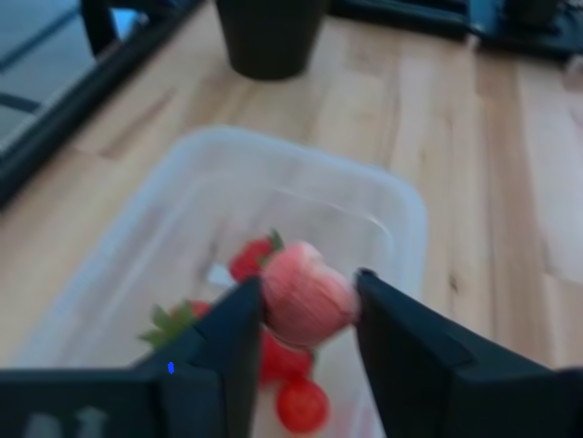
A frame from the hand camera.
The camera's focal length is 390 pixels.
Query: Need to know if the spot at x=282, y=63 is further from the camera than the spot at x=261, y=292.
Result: yes
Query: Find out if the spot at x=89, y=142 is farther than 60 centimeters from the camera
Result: no
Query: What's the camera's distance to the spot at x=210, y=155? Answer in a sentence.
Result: Looking through the camera, the spot at x=210, y=155 is about 19.6 centimeters away.
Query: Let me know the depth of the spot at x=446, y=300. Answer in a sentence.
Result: The spot at x=446, y=300 has a depth from the camera of 24.5 centimeters.
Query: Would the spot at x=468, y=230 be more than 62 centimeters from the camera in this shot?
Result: no
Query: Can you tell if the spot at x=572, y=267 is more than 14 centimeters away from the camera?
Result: yes
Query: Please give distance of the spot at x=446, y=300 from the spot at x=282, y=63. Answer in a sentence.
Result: Taking depth into account, the spot at x=446, y=300 and the spot at x=282, y=63 are 24.5 centimeters apart.
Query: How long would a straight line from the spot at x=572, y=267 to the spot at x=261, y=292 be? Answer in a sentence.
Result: distance from the spot at x=572, y=267 to the spot at x=261, y=292 is roughly 25.9 centimeters
